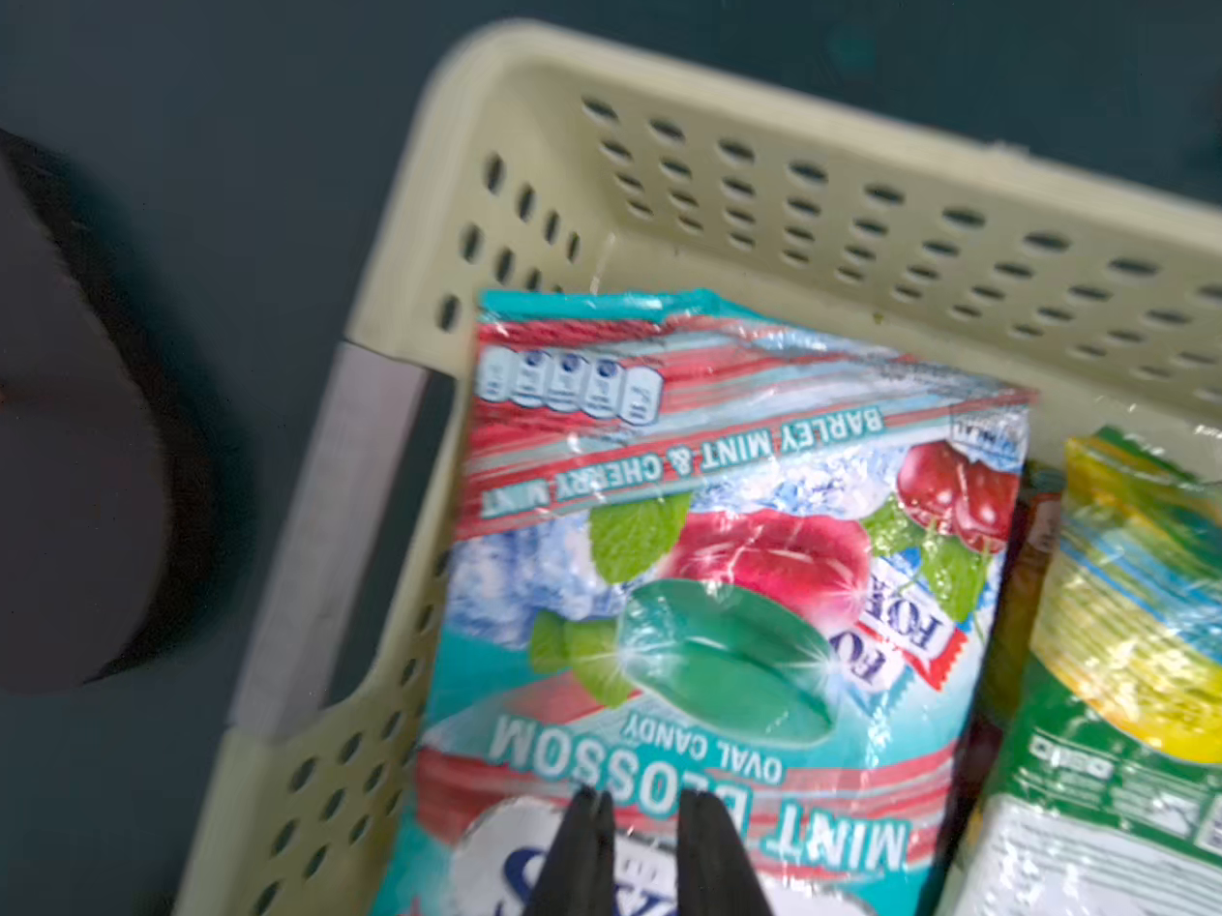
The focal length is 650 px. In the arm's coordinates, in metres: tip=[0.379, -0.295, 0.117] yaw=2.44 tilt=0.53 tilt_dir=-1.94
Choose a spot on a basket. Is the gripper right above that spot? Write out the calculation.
Basket: at (603, 168)
Going straight down, the gripper lands at: (688, 718)
Offset right in the picture ~ -0.022 m
Offset up in the picture ~ 0.119 m
Picture right, in the arm's axes = (cos(yaw), sin(yaw)) = (cos(2.44), sin(2.44)) = (-0.764, 0.645)
Picture up, in the arm's axes = (-sin(yaw), cos(yaw)) = (-0.645, -0.764)
Move = offset right * picture right + offset up * picture up = -0.022 * (-0.764, 0.645) + 0.119 * (-0.645, -0.764) = (-0.060, -0.105) m
Goal = tip + move = (0.379, -0.295) + (-0.060, -0.105) = (0.319, -0.400) m
Length of the move = sqrt((-0.060)**2 + (-0.105)**2) = 0.121 m
Lined up (within 0.02 m)? 0.121 >= 0.02, so no
